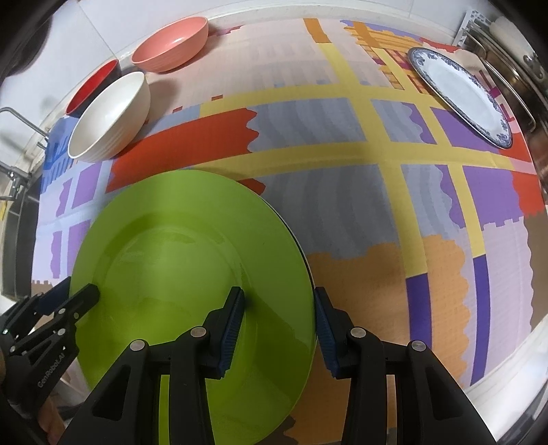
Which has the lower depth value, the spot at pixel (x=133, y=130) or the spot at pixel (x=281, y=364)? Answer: the spot at pixel (x=281, y=364)
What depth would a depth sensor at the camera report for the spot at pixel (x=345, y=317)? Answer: approximately 3.3 inches
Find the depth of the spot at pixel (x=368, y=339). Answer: approximately 2.7 inches
